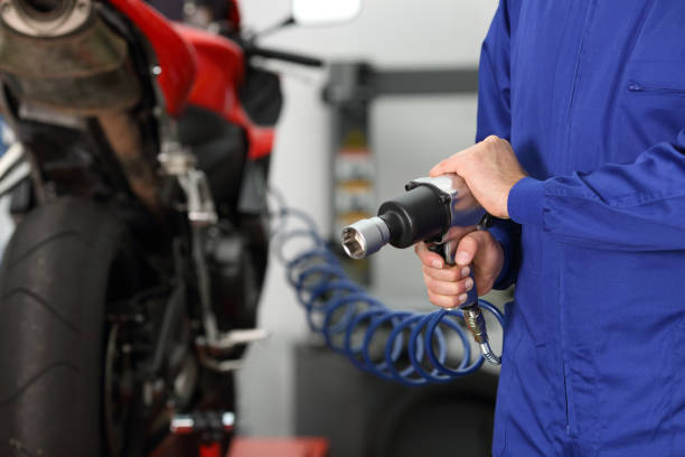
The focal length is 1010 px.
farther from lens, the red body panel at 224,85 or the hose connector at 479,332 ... The red body panel.
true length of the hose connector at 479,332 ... 0.11 meters.
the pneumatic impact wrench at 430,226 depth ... 1.52 meters.
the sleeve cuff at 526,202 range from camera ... 1.50 meters.
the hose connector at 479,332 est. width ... 0.03 meters.
